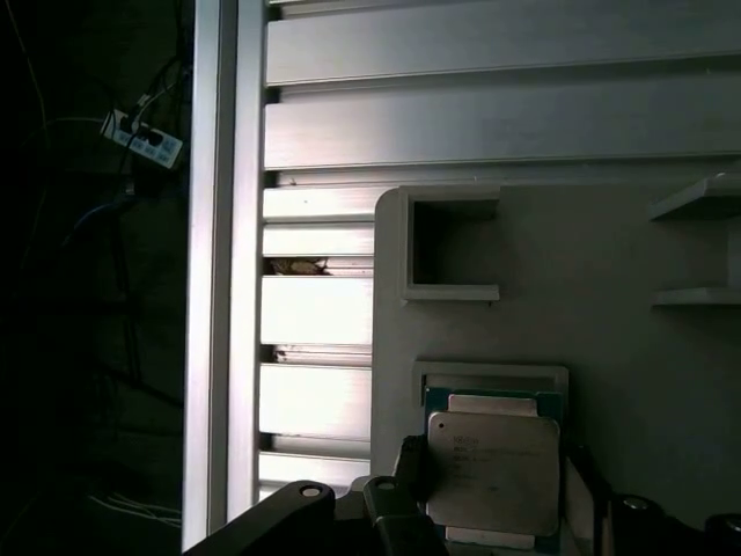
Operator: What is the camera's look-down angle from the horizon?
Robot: 80 degrees
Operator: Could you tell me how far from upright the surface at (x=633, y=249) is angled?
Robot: 90 degrees
